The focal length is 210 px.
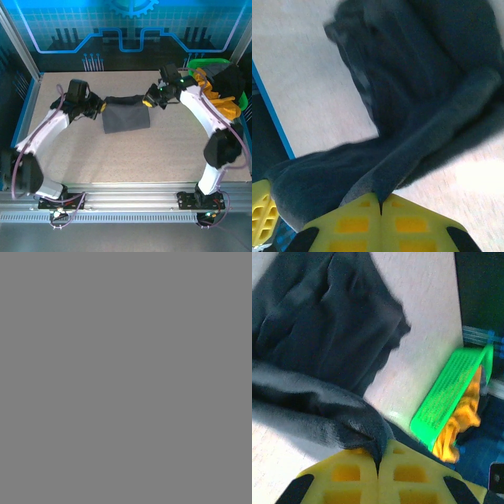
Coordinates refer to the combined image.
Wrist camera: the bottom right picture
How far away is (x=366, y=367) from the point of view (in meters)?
0.342

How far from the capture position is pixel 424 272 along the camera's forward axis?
1.283ft

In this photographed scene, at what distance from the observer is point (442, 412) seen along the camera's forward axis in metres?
0.560

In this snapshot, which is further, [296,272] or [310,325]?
[310,325]

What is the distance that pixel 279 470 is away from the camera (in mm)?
308

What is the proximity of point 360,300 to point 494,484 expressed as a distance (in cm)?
30.6

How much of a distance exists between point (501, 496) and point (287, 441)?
0.964ft

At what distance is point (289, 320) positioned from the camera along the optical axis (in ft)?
0.722

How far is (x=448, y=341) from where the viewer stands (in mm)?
603

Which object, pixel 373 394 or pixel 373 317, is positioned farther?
pixel 373 394

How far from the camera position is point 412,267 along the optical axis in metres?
0.360

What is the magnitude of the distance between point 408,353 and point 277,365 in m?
0.299

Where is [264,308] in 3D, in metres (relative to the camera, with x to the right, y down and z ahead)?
(-0.115, -0.070, 0.203)

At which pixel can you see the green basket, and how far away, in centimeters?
[448,396], 57.4 centimeters

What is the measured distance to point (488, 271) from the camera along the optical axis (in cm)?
43.9

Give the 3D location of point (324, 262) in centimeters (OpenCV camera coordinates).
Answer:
(-6.0, -13.0, 22.6)

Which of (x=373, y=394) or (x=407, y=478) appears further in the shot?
(x=373, y=394)

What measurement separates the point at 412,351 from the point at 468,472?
504 mm

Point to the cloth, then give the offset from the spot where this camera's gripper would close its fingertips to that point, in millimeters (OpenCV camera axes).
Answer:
(312, 341), offset (-79, -78, 153)
